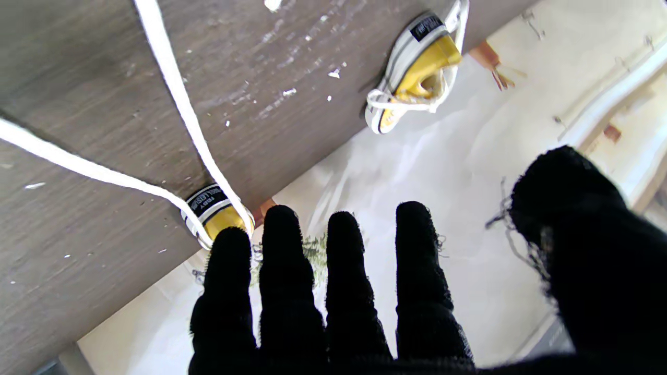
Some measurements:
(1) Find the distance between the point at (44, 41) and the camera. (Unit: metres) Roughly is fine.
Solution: ~0.10 m
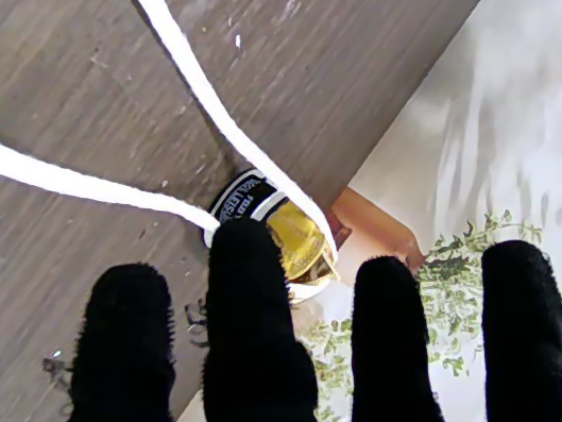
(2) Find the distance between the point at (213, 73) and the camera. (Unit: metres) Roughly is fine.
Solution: ~0.27 m
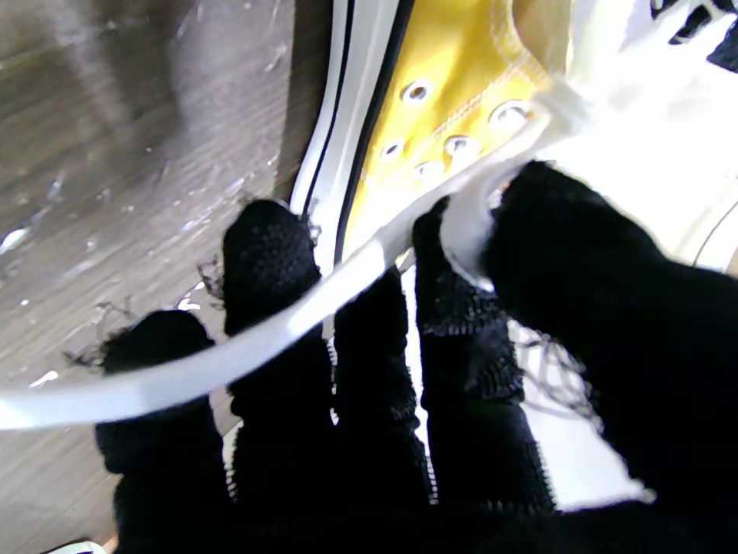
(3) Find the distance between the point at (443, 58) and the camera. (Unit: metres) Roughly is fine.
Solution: ~0.12 m
